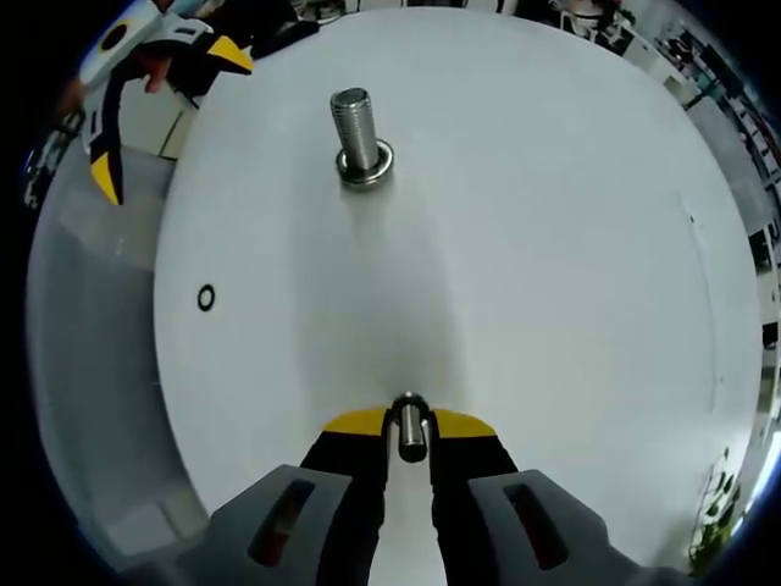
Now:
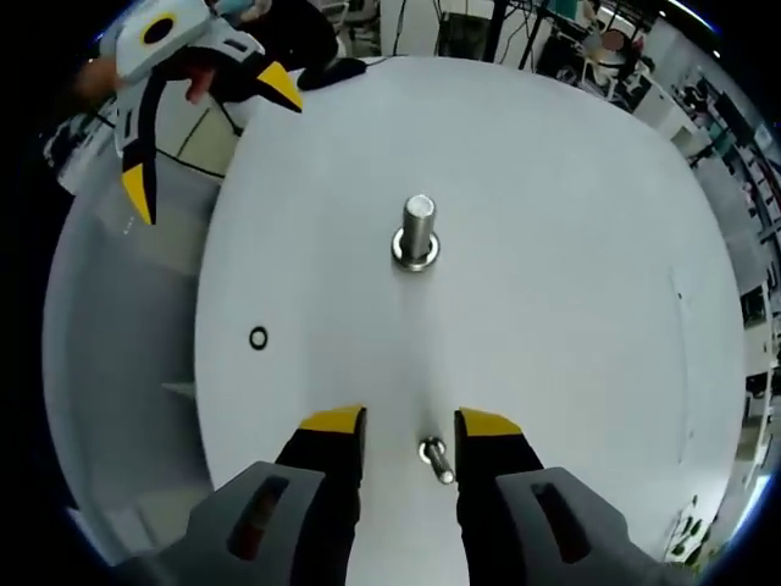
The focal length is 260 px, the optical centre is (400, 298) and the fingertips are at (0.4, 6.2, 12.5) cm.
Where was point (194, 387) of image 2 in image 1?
[158, 373]
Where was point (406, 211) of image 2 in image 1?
[334, 106]
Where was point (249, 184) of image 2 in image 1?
[203, 152]
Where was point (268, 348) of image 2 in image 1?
[216, 307]
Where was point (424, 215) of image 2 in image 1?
[354, 105]
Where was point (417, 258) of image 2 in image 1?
[366, 169]
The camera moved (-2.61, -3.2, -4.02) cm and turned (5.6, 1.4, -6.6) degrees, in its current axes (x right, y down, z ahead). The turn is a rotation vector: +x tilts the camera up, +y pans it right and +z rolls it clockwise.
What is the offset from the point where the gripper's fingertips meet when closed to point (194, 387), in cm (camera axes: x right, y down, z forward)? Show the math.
Same point in image 1: (158, 373)
Lens distortion: too large to triangulate
Depth ≈ 17.4 cm
Right of the camera ≈ -19.1 cm
Down from the camera ≈ 8.2 cm
Offset = (right, down, depth) − fingertips = (-19.1, 8.2, 17.4) − (0.4, 6.2, 12.5) = (-19.5, 2.0, 4.9) cm
Between the fingers? no
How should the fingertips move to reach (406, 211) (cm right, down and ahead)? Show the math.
Same point in image 1: (334, 106)
Lens distortion: too large to triangulate
Depth ≈ 13.9 cm
Right of the camera ≈ 0.4 cm
Down from the camera ≈ -4.9 cm
Offset = (right, down, depth) − fingertips = (0.4, -4.9, 13.9) − (0.4, 6.2, 12.5) = (0.0, -11.1, 1.4) cm
Between the fingers? no
